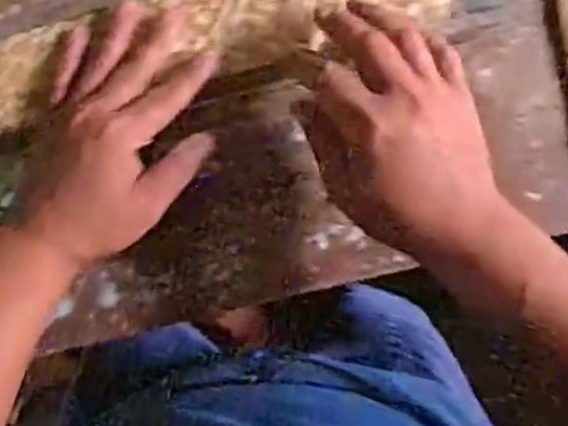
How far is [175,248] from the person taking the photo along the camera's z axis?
543mm

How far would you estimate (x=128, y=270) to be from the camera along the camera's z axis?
539mm

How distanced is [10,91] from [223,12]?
5.95 inches

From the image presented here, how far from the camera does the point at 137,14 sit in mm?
484

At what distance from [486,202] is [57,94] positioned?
269 mm

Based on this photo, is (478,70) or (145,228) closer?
(145,228)

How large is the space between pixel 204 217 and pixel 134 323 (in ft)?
0.305

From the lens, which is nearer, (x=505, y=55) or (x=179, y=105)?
(x=179, y=105)

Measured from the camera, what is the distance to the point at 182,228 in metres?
0.542

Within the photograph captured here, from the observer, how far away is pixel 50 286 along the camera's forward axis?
1.471 ft

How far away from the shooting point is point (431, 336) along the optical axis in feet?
2.552

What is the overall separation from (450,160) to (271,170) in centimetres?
15.6

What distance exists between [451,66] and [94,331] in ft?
0.991

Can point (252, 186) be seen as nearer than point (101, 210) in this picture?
No

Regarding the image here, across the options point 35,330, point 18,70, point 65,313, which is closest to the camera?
point 35,330

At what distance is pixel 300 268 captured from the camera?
554mm

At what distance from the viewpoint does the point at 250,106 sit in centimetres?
53.7

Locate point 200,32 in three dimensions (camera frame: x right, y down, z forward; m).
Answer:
(-0.055, -0.117, 0.491)

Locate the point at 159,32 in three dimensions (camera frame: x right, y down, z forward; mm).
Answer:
(-81, -116, 485)

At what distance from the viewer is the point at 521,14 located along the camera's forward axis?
0.541 meters

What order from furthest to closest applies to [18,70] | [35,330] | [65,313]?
[65,313] → [18,70] → [35,330]

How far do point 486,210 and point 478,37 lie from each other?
6.68 inches

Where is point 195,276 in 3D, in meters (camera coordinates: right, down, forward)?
(-0.065, 0.045, 0.550)
